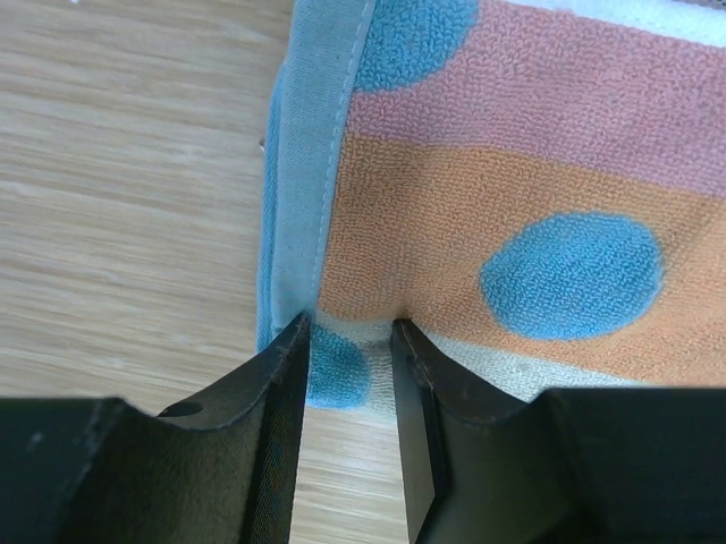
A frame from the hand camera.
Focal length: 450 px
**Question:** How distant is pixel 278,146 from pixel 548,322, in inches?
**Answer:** 3.8 in

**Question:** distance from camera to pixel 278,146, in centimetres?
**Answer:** 12.3 cm

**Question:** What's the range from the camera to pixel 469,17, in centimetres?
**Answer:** 10.4 cm

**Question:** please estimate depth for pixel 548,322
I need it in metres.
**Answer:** 0.136 m

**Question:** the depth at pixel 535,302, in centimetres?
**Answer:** 13.4 cm

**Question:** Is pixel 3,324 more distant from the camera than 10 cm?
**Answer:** yes

